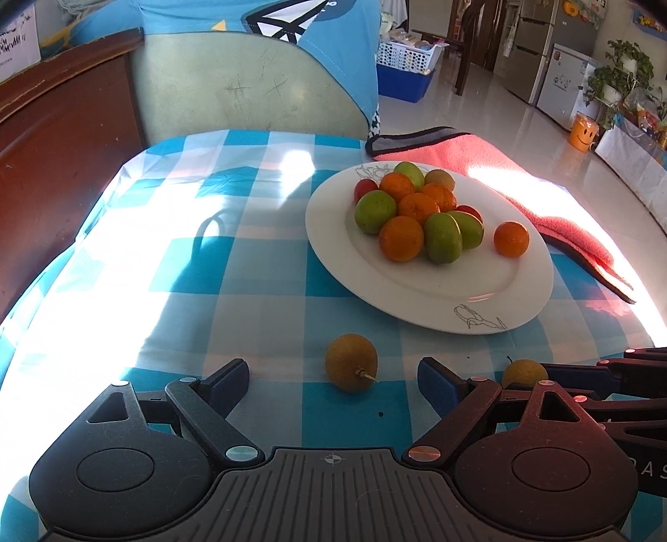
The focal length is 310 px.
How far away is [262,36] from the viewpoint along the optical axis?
10.35 inches

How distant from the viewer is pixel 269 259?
217 mm

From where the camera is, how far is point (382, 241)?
20.7 cm

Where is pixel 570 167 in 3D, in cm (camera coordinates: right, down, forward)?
(137.5, -70.3, 132.2)

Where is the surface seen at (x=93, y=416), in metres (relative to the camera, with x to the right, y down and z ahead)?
(-0.069, 0.037, 0.064)

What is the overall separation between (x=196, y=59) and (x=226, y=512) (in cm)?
42.3

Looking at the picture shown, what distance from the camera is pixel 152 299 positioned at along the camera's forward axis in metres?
0.188

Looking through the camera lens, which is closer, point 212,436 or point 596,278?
point 212,436

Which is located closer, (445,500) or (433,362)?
(445,500)

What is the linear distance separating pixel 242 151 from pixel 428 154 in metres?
0.214

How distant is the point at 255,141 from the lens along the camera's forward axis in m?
0.343

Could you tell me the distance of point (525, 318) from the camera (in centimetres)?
17.5

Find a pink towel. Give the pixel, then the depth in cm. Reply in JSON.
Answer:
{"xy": [521, 183], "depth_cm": 28.0}

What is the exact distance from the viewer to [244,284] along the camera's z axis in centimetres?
20.1

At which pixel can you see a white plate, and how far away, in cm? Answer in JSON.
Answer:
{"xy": [417, 288], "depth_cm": 19.7}

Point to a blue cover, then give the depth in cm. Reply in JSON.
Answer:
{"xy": [340, 52], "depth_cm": 28.3}

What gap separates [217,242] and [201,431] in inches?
7.20

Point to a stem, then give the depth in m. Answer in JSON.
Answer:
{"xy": [362, 374], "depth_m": 0.146}

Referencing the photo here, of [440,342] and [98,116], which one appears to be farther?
[98,116]

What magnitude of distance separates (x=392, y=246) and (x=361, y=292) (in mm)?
44

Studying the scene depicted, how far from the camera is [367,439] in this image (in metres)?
0.143
